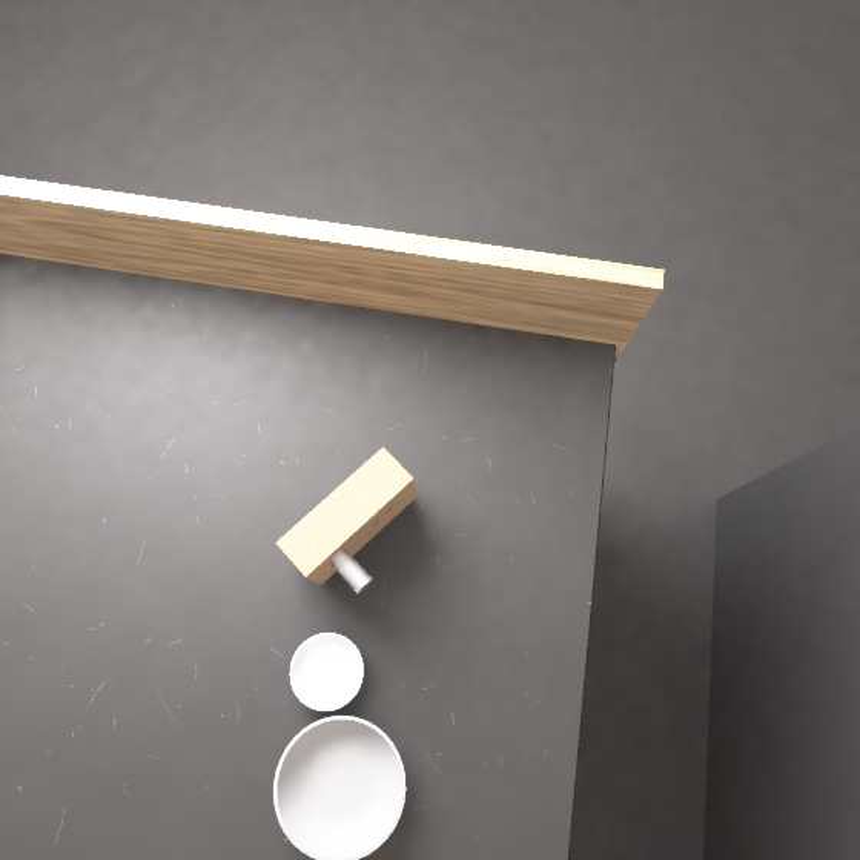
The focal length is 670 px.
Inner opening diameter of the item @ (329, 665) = 64 millimetres
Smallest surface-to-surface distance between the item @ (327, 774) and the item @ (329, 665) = 9 millimetres
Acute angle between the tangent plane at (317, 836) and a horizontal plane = 42 deg
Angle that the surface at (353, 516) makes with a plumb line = 90 deg
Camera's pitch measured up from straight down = 18 deg
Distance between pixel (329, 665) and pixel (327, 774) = 91 millimetres
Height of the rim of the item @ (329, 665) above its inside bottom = 11 millimetres
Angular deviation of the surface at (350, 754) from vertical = 89 deg
